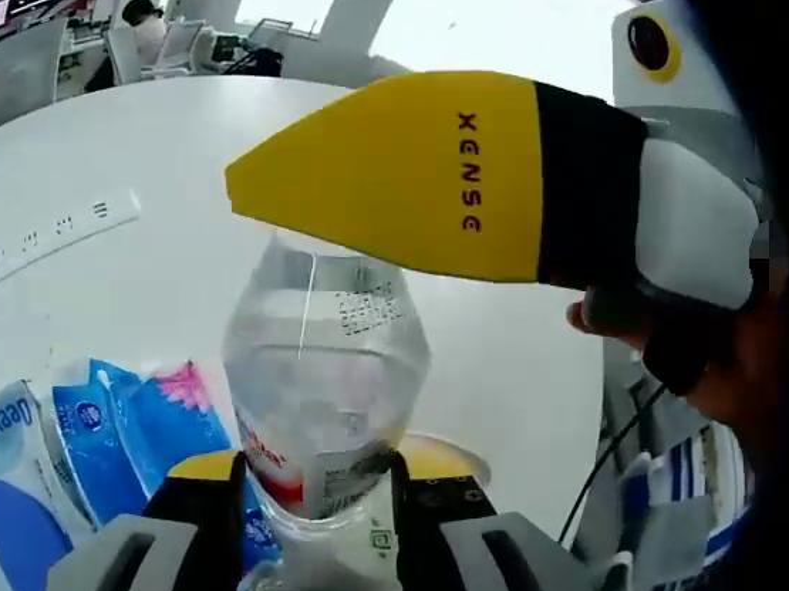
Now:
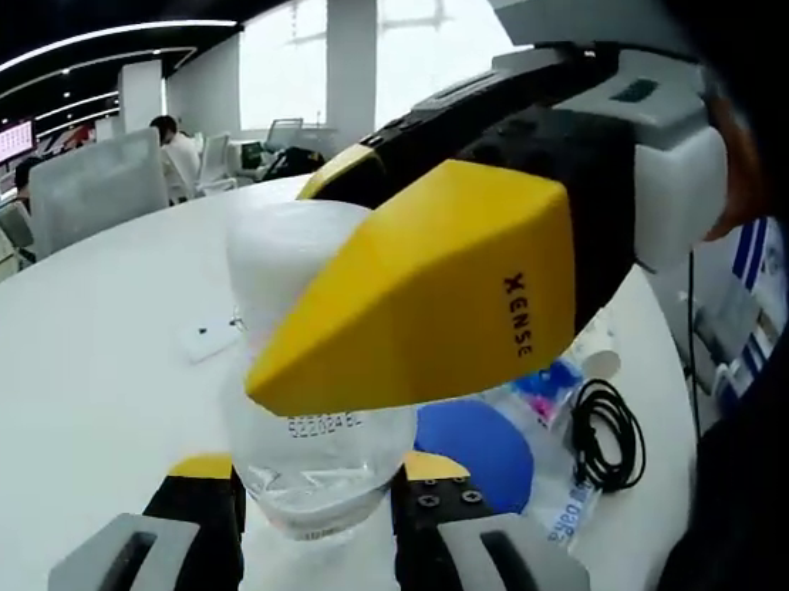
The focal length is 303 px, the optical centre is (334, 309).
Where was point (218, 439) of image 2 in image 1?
out of view
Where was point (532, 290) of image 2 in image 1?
moved
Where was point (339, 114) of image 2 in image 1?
[335, 29]
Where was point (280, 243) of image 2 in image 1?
out of view
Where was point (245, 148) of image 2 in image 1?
[220, 40]
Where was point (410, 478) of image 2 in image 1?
on the gripper
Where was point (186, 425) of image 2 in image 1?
out of view
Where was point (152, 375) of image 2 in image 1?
out of view
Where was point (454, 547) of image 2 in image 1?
on the gripper
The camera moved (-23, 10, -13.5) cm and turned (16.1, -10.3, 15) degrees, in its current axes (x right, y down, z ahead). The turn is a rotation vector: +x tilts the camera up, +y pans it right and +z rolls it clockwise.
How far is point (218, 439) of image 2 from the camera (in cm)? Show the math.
In image 1: out of view, so can't triangulate
Depth ≈ 20.2 cm
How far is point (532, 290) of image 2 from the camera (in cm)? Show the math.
In image 1: it moved, so can't triangulate
Depth ≈ 3.6 cm
